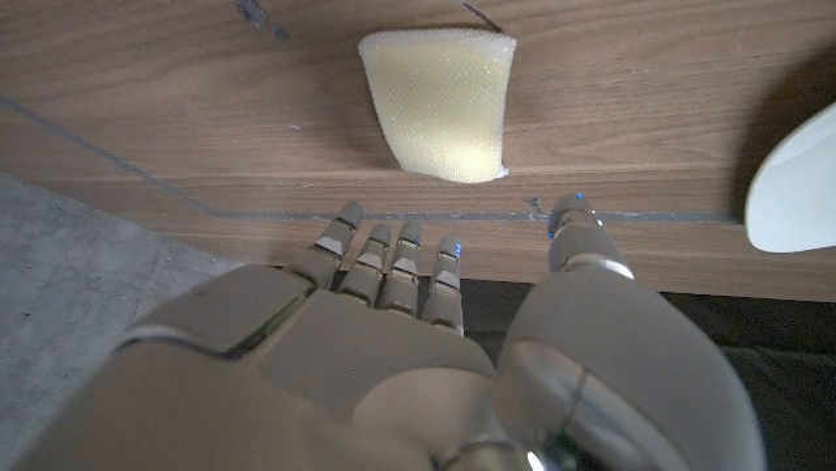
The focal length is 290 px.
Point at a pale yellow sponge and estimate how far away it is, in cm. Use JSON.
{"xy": [436, 69], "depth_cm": 14.0}
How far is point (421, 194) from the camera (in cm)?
27.6
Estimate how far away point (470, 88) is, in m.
0.146
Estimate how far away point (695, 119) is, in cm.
16.6
